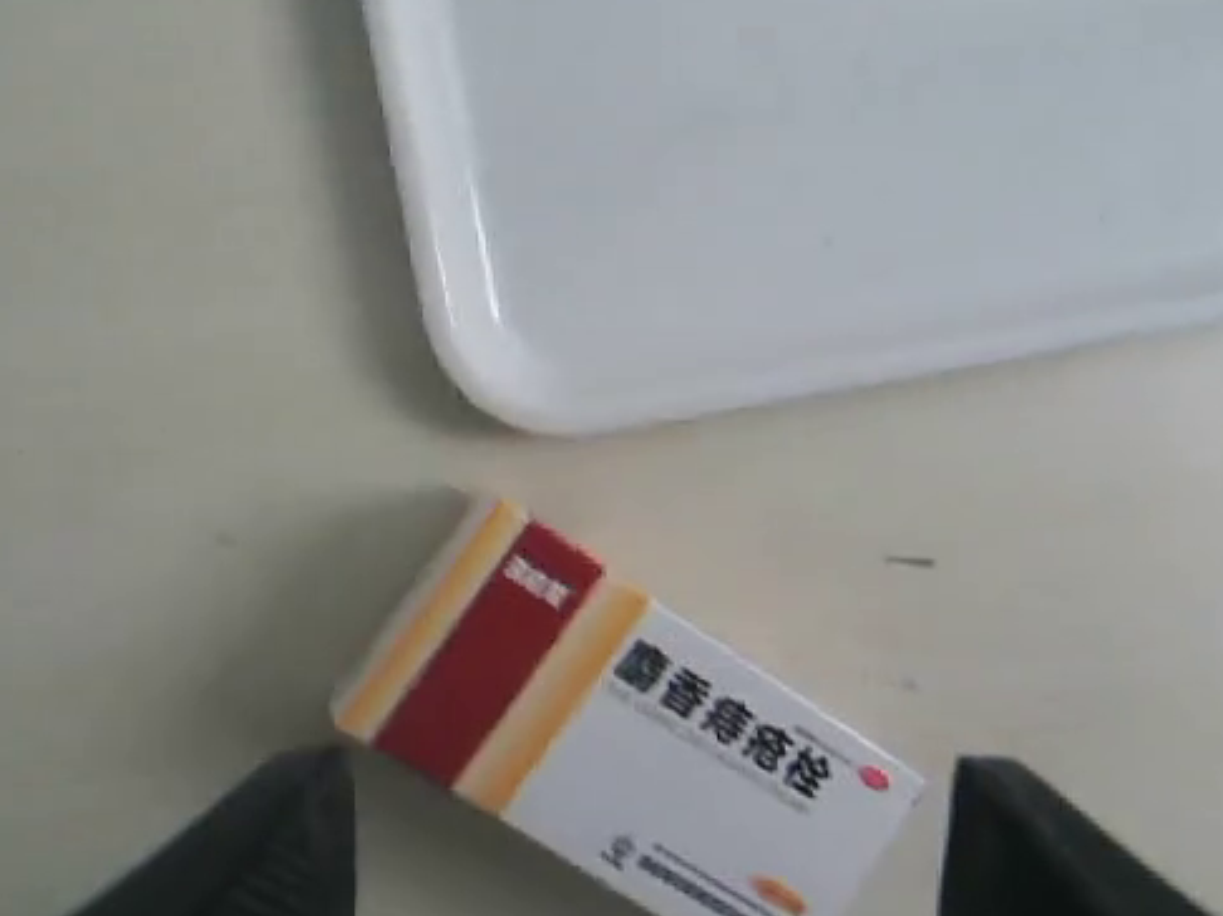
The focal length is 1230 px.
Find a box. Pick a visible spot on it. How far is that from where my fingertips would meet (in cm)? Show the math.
Where the fingertips would meet: pixel (669, 843), depth ≈ 12.0 cm
Box: pixel (532, 680), depth ≈ 26.0 cm
Forward = object depth - fingertip depth = 26.0 - 12.0 = 14.0 cm
Right of the fingertips ≈ -2.7 cm
Down from the fingertips ≈ 0.3 cm
Straight-line distance = √(forward² + right² + down²) = √(14.0² + (-2.7)² + 0.3²) = 14.3 cm
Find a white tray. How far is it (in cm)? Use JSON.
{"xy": [698, 189], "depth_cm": 28.9}
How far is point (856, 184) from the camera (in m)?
0.297
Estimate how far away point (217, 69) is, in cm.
26.7
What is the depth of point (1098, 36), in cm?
30.5
